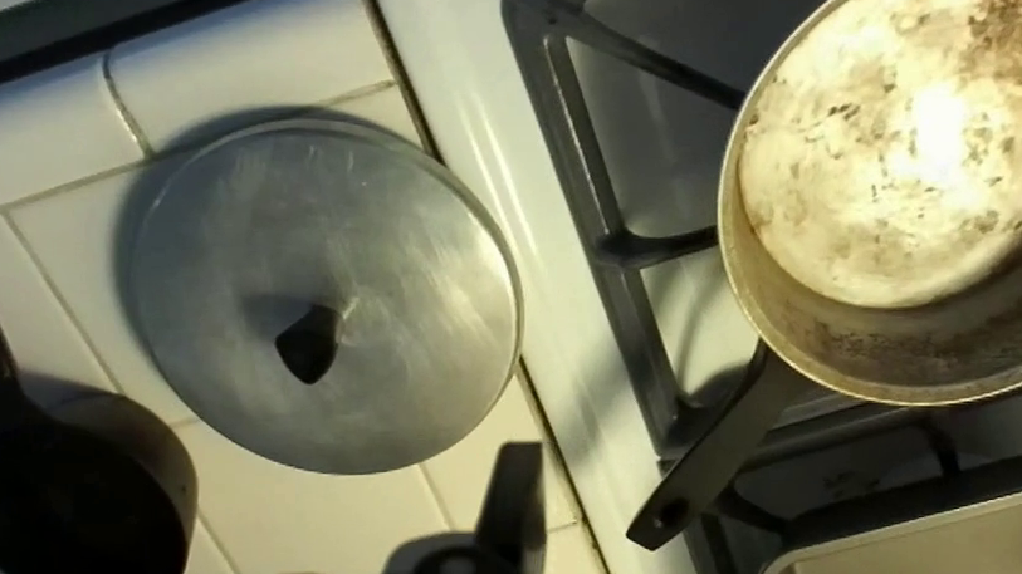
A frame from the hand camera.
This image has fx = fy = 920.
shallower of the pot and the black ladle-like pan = pot
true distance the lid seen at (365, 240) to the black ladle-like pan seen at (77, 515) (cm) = 18.6
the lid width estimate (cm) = 15.5
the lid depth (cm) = 36.0
